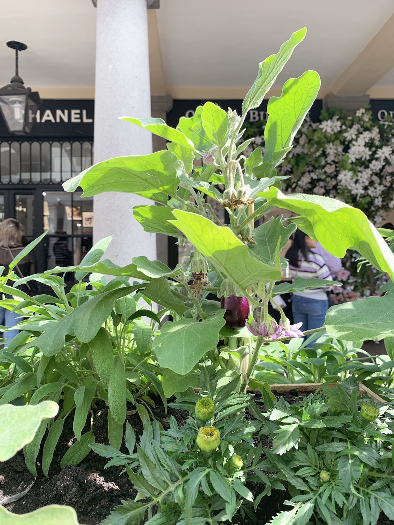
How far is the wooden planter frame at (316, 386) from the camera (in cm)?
90.9
